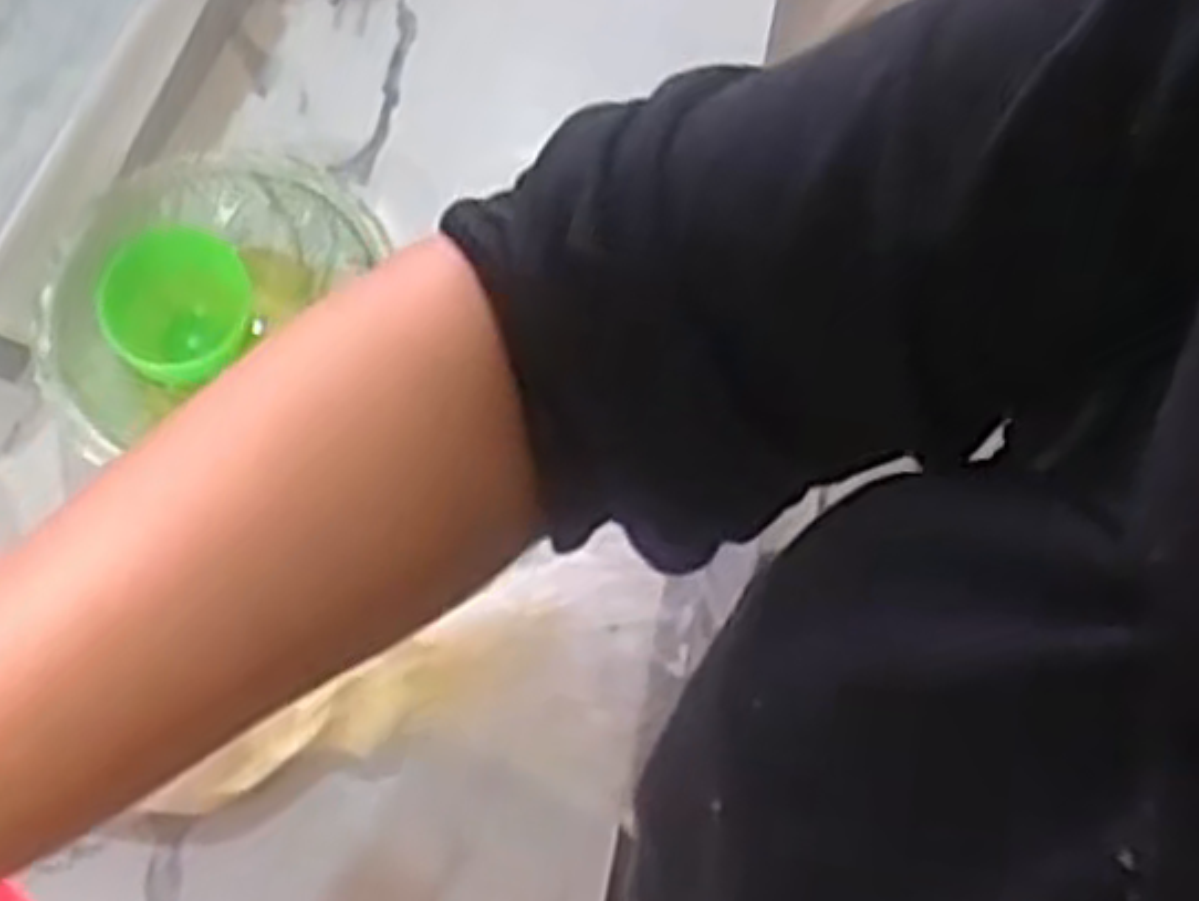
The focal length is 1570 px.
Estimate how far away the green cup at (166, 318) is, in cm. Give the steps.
Edge pixels: (175, 224), (175, 391)
Physical span ≈ 6.1 cm
Apparent span = 391 − 224 = 167 px
Distance from the camera = focal length × physical span / apparent span = 1570 × 6.1 / 167 = 57.3 cm
